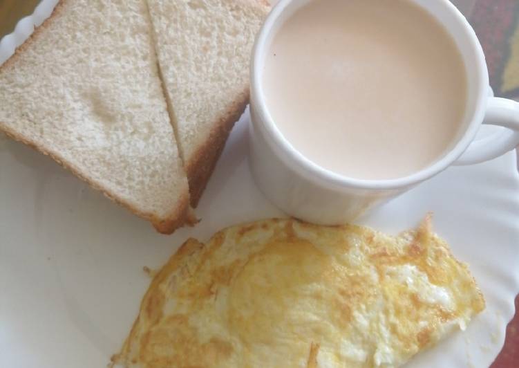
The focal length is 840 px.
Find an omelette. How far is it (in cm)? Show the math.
Position in the image: (300, 300)
Edge pixels: (139, 314), (474, 283)
Size in pixels = √((474 - 139)² + (314 - 283)²) = 336 px
Physical size ≈ 13.5 cm
Distance = focal length × physical size / size in pixels = 840 × 13.5 / 336 = 33.8 cm
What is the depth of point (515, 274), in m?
0.35
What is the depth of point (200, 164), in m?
0.34
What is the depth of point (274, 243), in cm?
34.4
